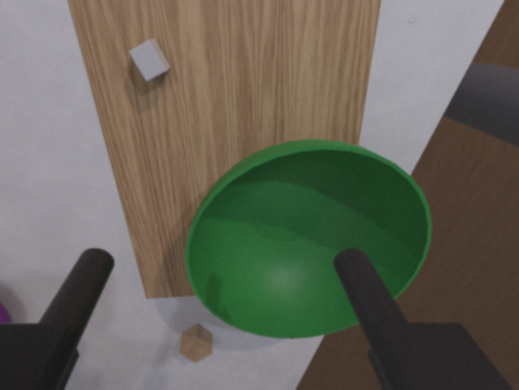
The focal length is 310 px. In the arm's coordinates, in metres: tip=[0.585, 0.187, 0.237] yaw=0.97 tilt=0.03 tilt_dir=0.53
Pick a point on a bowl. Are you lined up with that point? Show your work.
Bowl: pixel (300, 233)
Going straight down, the gripper lands at: (219, 121)
Error right in the picture ~ 0.086 m
Error up in the picture ~ -0.122 m
Picture right, in the arm's axes = (cos(yaw), sin(yaw)) = (cos(0.97), sin(0.97)) = (0.565, 0.825)
Picture up, in the arm's axes = (-sin(yaw), cos(yaw)) = (-0.825, 0.565)
Move = error right * picture right + error up * picture up = 0.086 * (0.565, 0.825) + (-0.122) * (-0.825, 0.565) = (0.149, 0.002) m
New position = tip + move = (0.585, 0.187) + (0.149, 0.002) = (0.734, 0.189) m
Length of the move = sqrt(0.149**2 + 0.002**2) = 0.149 m
Lined up (within 0.02 m)? 0.149 >= 0.02, so no
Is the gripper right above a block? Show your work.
Block: pixel (149, 60)
Going straight down, the gripper lands at: (219, 121)
Error right in the picture ~ -0.051 m
Error up in the picture ~ 0.053 m
Picture right, in the arm's axes = (cos(yaw), sin(yaw)) = (cos(0.97), sin(0.97)) = (0.565, 0.825)
Picture up, in the arm's axes = (-sin(yaw), cos(yaw)) = (-0.825, 0.565)
Move = error right * picture right + error up * picture up = -0.051 * (0.565, 0.825) + 0.053 * (-0.825, 0.565) = (-0.073, -0.012) m
New position = tip + move = (0.585, 0.187) + (-0.073, -0.012) = (0.512, 0.175) m
Length of the move = sqrt((-0.073)**2 + (-0.012)**2) = 0.074 m
Lined up (within 0.02 m)? 0.074 >= 0.02, so no
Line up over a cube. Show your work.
Cube: pixel (196, 343)
Going straight down, the gripper lands at: (219, 121)
Error right in the picture ~ -0.032 m
Error up in the picture ~ -0.269 m
Picture right, in the arm's axes = (cos(yaw), sin(yaw)) = (cos(0.97), sin(0.97)) = (0.565, 0.825)
Picture up, in the arm's axes = (-sin(yaw), cos(yaw)) = (-0.825, 0.565)
Move = error right * picture right + error up * picture up = -0.032 * (0.565, 0.825) + (-0.269) * (-0.825, 0.565) = (0.204, -0.178) m
New position = tip + move = (0.585, 0.187) + (0.204, -0.178) = (0.789, 0.009) m
Length of the move = sqrt(0.204**2 + (-0.178)**2) = 0.271 m
Lined up before the move (within 0.02 m)? 0.271 >= 0.02, so no
